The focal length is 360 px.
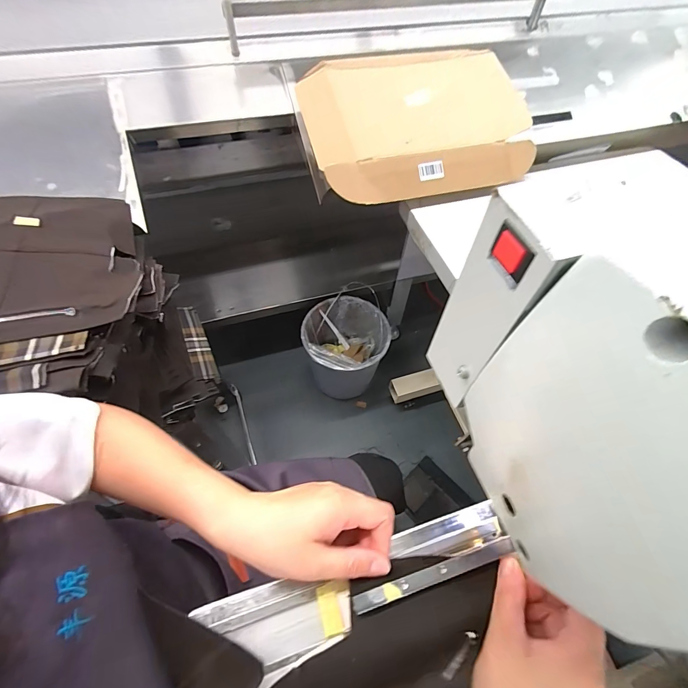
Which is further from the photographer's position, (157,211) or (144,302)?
(157,211)

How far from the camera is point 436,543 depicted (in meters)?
0.287

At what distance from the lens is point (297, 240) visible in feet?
4.201

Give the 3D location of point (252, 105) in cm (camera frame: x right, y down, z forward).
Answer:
(-20.1, -52.6, 79.6)

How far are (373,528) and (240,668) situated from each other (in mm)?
123

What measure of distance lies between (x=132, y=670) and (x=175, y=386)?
416mm

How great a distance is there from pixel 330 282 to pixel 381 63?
1.929 feet

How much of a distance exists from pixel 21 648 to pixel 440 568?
0.827 feet

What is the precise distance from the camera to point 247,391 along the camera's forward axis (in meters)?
1.193

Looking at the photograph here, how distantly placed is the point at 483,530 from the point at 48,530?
0.997 ft

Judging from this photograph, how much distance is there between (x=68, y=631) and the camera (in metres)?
0.211

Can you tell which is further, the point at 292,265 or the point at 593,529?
the point at 292,265

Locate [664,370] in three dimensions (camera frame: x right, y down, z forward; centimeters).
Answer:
(8.9, 0.7, 10.0)

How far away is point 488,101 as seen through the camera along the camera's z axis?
33.28 inches

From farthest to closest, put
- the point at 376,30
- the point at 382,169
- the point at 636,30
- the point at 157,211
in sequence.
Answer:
the point at 157,211 > the point at 636,30 > the point at 376,30 > the point at 382,169

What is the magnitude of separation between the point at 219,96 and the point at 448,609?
0.969 m

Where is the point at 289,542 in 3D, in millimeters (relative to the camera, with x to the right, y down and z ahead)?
(-38, 138, 252)

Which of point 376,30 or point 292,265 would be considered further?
point 292,265

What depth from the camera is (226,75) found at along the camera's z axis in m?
0.798

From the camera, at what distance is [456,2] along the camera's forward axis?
86.9cm

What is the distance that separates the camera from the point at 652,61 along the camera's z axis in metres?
1.064

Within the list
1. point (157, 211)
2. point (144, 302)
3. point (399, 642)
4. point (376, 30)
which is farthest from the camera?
point (157, 211)

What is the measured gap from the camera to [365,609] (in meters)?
0.248
